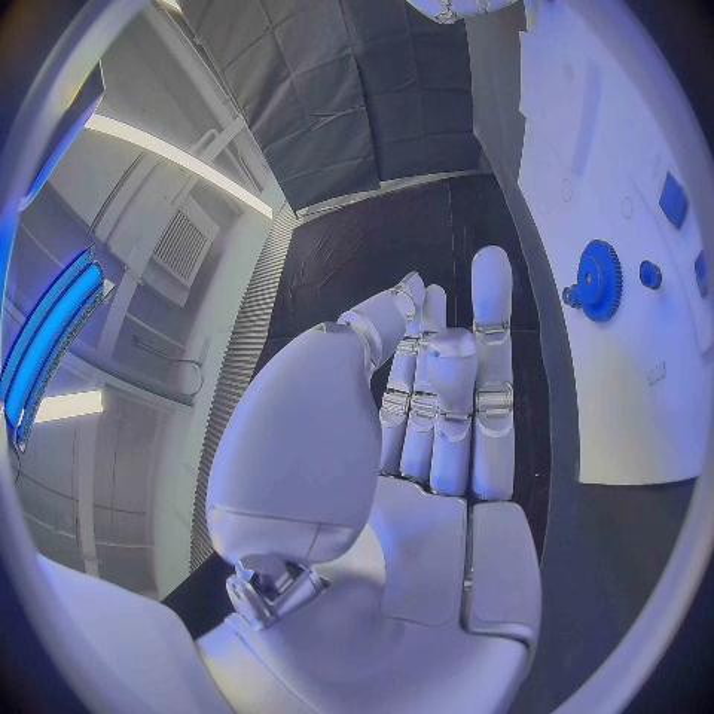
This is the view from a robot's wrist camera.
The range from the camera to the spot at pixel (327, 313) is 0.92 m.
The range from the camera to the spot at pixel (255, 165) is 2.02 m.
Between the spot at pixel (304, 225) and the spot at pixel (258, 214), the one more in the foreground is the spot at pixel (304, 225).
